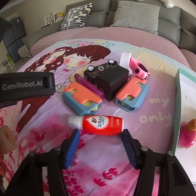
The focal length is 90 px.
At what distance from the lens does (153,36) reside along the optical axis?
0.441 m

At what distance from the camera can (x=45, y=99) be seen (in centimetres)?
16.9

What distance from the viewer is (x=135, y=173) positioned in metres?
0.079

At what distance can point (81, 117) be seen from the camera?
122 millimetres

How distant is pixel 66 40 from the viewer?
0.423 metres

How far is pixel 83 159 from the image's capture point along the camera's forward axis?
9.8 cm

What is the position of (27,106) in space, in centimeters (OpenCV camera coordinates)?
(-15.8, 1.5, 16.5)

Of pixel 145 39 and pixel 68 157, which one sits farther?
pixel 145 39

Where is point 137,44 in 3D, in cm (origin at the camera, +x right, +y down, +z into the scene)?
(17.5, -24.6, 33.6)

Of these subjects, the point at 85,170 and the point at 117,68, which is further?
the point at 117,68

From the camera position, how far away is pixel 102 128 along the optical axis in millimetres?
109

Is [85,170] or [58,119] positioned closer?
[85,170]

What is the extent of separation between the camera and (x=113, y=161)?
9.4 centimetres

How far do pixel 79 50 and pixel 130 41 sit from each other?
246mm

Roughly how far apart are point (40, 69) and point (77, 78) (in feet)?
0.573

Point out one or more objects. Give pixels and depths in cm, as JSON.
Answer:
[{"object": "black block", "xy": [111, 83], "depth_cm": 12.7}, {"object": "toy car", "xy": [98, 70], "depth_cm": 16.7}, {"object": "red bottle", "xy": [98, 124], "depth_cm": 11.1}, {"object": "purple pen", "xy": [89, 86], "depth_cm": 15.8}, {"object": "cartoon-printed bedspread", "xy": [50, 133], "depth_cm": 12.5}]

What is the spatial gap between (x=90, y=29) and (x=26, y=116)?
34.87 inches

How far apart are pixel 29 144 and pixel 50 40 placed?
92.3 cm
